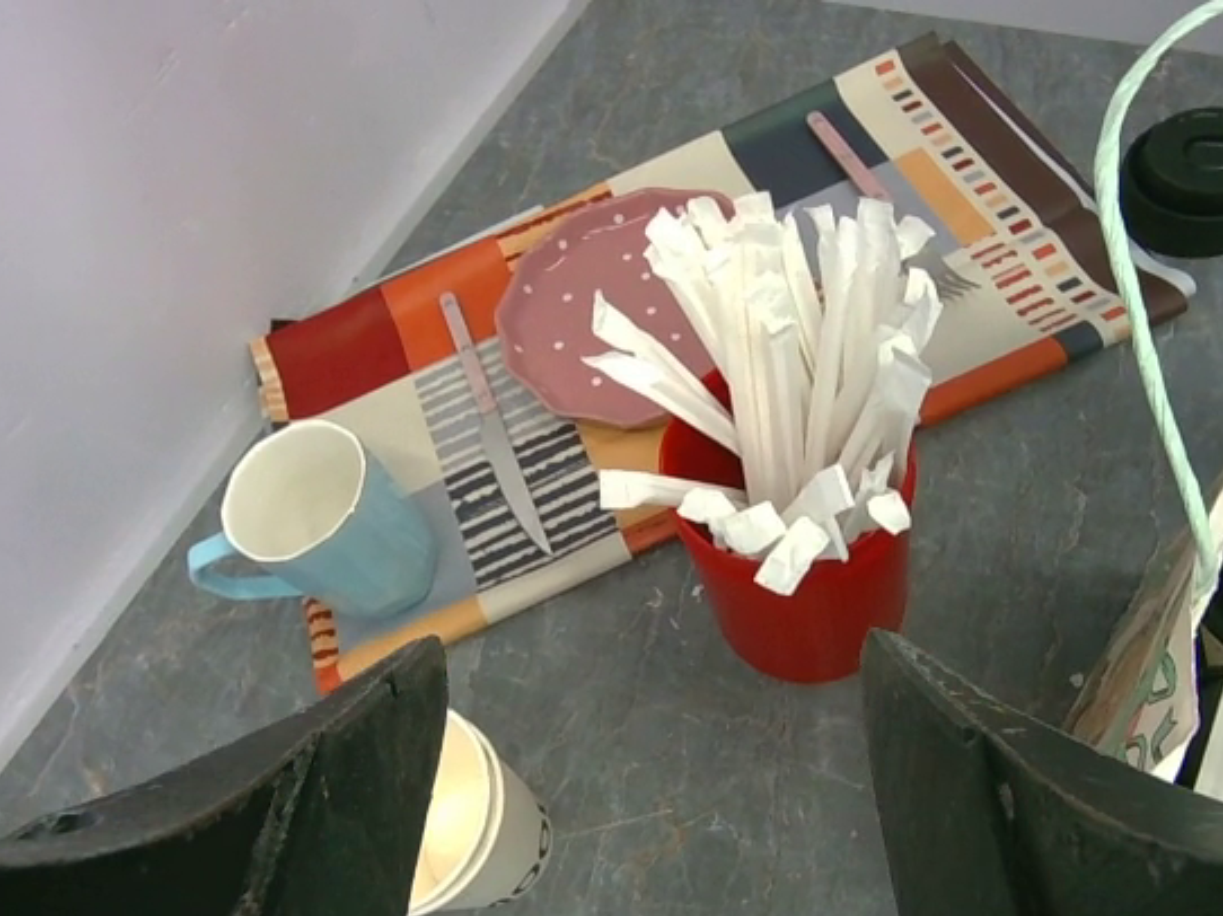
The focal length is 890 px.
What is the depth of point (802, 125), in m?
0.65
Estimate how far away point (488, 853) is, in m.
0.36
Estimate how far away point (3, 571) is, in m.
0.55
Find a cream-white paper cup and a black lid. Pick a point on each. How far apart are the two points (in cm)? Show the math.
Cream-white paper cup: pixel (486, 844), depth ≈ 35.4 cm
Black lid: pixel (1203, 174), depth ≈ 50.9 cm
Gap across the image ≈ 51.1 cm
Depth gap = 50.9 - 35.4 = 15.5 cm
Straight-line distance = √(gap across the image² + depth gap²) = √(51.1² + 15.5²) = 53.4 cm
